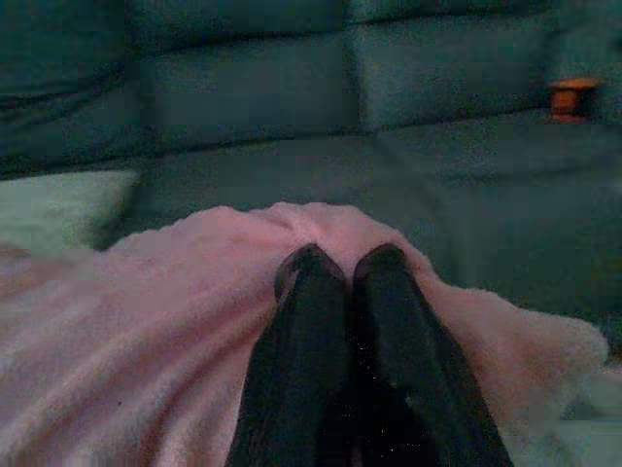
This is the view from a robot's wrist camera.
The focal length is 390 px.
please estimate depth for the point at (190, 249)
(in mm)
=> 129 mm
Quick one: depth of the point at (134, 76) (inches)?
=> 36.5 in
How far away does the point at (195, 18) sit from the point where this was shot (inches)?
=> 34.7 in
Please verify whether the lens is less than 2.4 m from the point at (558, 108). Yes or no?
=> Yes
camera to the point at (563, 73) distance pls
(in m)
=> 1.005 m
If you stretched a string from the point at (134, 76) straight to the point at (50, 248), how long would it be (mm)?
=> 550 mm
